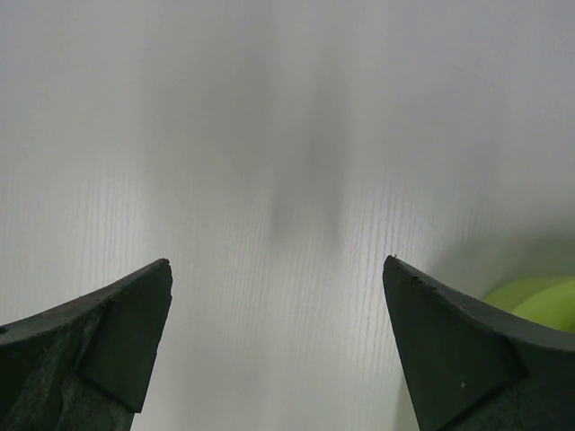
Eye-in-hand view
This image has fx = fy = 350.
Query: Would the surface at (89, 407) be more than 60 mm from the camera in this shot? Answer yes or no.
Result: yes
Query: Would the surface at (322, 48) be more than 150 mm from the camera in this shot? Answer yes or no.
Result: yes
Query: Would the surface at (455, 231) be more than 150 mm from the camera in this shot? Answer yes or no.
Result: yes
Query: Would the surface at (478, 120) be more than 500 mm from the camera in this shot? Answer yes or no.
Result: no
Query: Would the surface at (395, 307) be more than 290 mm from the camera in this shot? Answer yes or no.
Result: no
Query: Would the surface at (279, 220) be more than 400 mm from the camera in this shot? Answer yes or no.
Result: no
